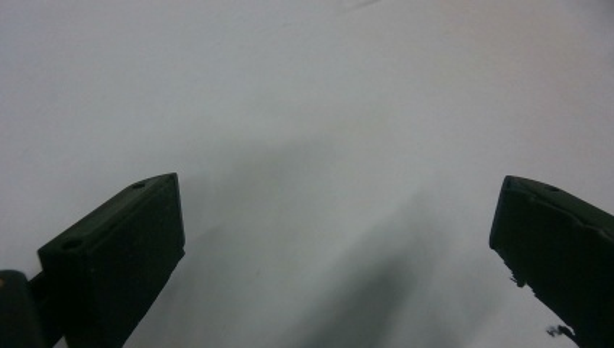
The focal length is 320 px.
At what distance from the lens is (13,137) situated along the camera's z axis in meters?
0.112

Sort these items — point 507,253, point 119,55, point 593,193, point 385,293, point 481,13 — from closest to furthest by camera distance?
1. point 507,253
2. point 385,293
3. point 119,55
4. point 593,193
5. point 481,13

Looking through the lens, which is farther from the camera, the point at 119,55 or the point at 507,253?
the point at 119,55

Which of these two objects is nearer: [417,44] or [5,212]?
[5,212]

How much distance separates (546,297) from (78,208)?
136mm

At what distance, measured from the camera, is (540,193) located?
7.3 cm

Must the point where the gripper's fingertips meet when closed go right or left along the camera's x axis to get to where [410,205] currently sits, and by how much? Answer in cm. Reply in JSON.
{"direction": "right", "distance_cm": 3.4}

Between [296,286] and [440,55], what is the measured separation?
0.160 meters

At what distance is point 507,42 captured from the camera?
0.210 m

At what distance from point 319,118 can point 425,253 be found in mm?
73

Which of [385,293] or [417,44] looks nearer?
[385,293]

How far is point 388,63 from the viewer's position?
0.174 meters

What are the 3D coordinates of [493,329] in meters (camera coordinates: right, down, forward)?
(0.068, 0.057, 0.115)

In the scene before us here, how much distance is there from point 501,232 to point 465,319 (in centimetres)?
4.9

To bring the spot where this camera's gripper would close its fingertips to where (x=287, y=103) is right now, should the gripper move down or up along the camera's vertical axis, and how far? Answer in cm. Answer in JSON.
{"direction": "up", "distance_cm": 4.0}

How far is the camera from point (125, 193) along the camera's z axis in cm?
7.4

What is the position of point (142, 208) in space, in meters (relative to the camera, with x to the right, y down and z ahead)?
(-0.037, 0.007, 0.070)

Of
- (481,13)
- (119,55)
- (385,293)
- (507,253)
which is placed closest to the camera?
(507,253)

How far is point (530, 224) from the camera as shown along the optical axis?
0.243 feet

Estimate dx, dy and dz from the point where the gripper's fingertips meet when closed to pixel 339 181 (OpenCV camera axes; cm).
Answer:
(0.4, -0.4, 1.8)

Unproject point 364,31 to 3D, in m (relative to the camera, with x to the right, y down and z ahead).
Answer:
(0.033, -0.084, 0.183)

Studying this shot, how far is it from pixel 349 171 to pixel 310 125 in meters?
0.028

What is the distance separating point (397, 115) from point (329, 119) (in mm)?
36

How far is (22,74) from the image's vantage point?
124 mm

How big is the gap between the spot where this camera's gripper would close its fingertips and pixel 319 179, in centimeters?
1.8

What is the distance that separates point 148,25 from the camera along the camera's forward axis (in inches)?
5.93

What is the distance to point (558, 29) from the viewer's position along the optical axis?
23.2 centimetres
